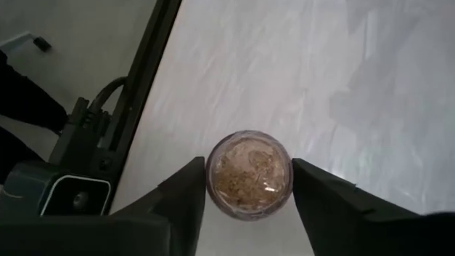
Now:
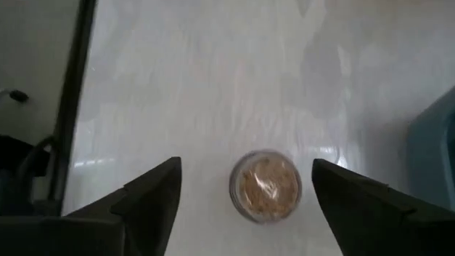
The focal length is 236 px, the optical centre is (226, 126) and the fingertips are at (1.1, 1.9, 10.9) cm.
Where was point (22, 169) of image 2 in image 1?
[94, 105]
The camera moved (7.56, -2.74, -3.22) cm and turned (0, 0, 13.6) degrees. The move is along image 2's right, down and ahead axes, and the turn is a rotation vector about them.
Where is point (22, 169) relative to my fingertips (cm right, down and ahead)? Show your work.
Match in image 1: (94, 105)
Lens distortion: small
Without the rotation = (94, 105) rotated by (0, 0, -13.6) degrees = (93, 137)
Parallax in x = 93 − 22 = 71 px
Pixels from centre = 93 − 226 = -133 px
Depth = (focal length × move right − pixels from centre × move ahead) ÷ parallax = (236 × 7.56 − (-133) × (-3.22)) ÷ 71 = (1784.16 − 428.26) ÷ 71 = 1355.9 ÷ 71 = 19.1 cm
Right of the camera ≈ -16.8 cm
Down from the camera ≈ 3.4 cm
Offset = (right, down, depth) − fingertips = (-16.8, 3.4, 19.1) − (1.1, 1.9, 10.9) = (-17.9, 1.5, 8.2) cm
Between the fingers? no
